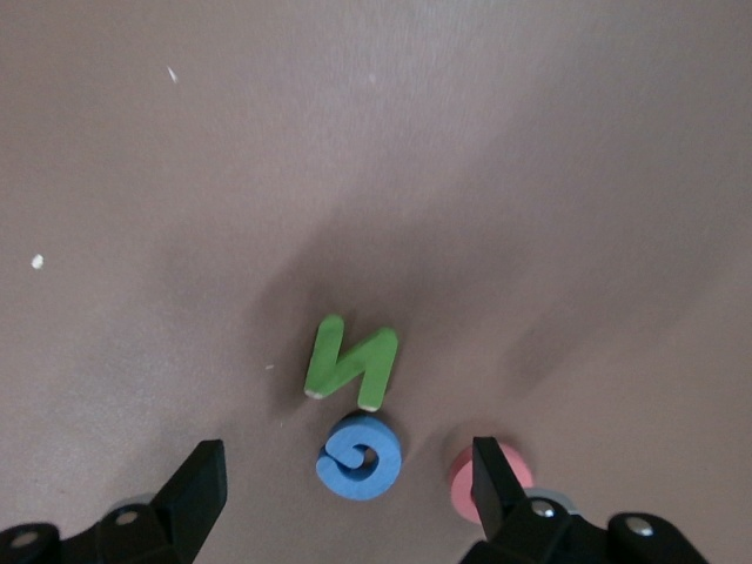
How wide do my fingers need to spread to hold the blue letter, in metres? Format: JSON -> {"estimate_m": 0.031}
Please report the distance between the lens and the blue letter. Give it in metres. Format: JSON -> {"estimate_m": 0.174}
